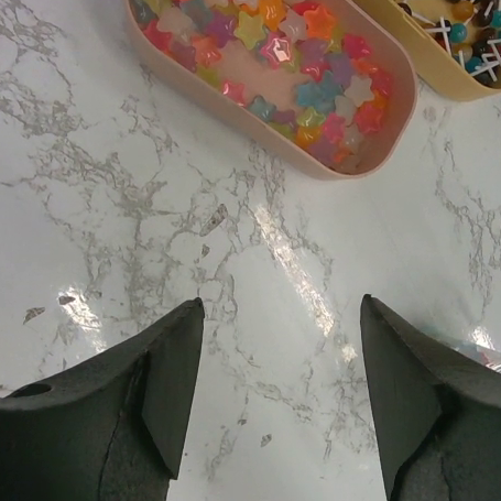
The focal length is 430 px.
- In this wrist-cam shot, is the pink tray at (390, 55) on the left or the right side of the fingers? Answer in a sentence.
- The lateral correction needed for the pink tray at (390, 55) is to the right.
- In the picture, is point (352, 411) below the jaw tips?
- Yes.
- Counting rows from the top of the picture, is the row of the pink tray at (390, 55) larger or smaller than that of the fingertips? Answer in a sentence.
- The row number is smaller for the pink tray at (390, 55).
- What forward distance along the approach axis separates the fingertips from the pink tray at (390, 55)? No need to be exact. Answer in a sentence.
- The forward offset of the pink tray at (390, 55) from the gripper's fingertips along the tool axis is 21 cm.
